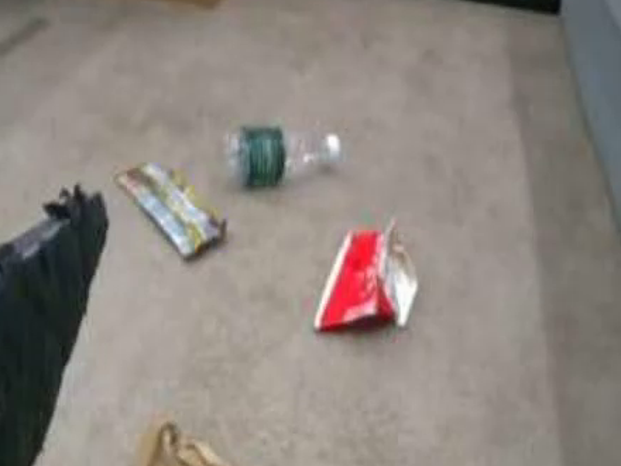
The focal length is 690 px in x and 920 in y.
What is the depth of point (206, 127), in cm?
110.7
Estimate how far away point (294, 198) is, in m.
0.962
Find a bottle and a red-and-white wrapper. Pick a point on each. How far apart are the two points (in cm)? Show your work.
Bottle: pixel (261, 157), depth ~ 95.1 cm
Red-and-white wrapper: pixel (374, 284), depth ~ 77.5 cm
Difference across the image ~ 18.8 cm
Depth difference = 95.1 - 77.5 = 17.6 cm
Straight-line distance = sqrt(difference across the image**2 + depth difference**2) = sqrt(18.8**2 + 17.6**2) = 25.8 cm
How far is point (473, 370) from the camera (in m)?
0.729
